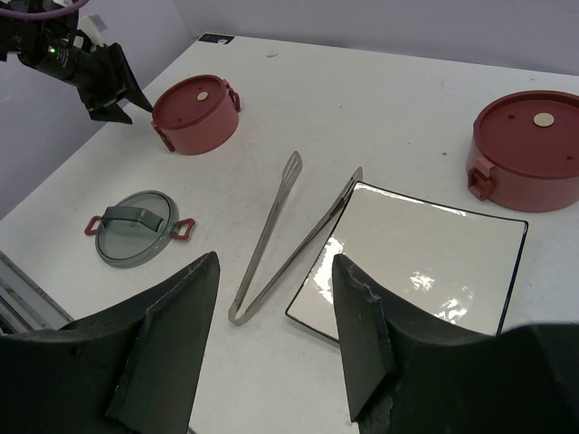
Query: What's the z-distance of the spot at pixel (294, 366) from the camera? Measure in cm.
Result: approximately 40.5 centimetres
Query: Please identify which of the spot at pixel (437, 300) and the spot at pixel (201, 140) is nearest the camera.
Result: the spot at pixel (437, 300)
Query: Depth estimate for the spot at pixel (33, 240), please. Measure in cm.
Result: approximately 64.6 centimetres
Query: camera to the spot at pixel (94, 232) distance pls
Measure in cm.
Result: approximately 61.1 centimetres
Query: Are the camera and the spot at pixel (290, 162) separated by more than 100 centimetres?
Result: no
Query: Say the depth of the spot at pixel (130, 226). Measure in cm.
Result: approximately 57.2 centimetres
